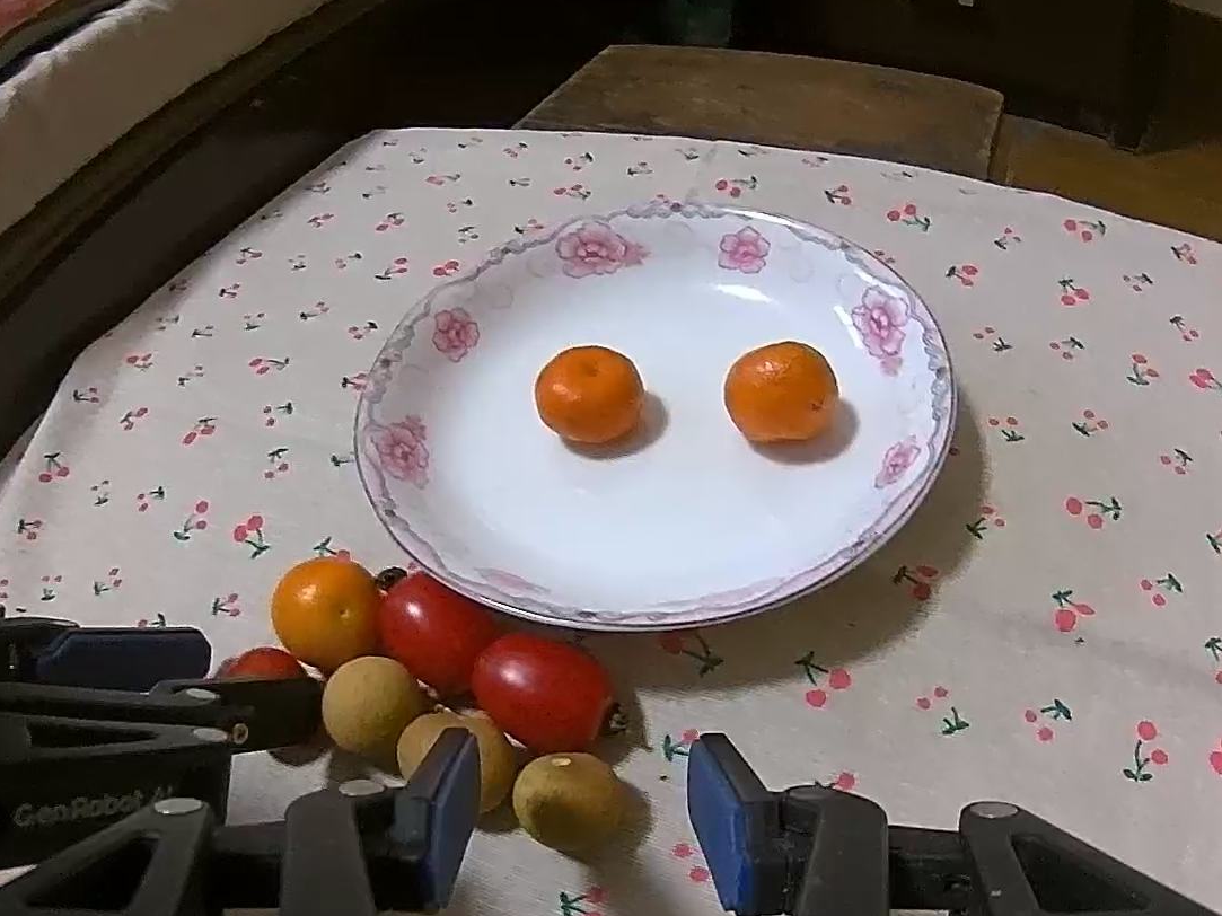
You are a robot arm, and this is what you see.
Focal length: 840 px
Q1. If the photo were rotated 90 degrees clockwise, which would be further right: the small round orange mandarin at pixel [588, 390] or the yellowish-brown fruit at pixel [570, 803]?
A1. the small round orange mandarin

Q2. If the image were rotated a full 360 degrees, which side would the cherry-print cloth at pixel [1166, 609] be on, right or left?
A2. right

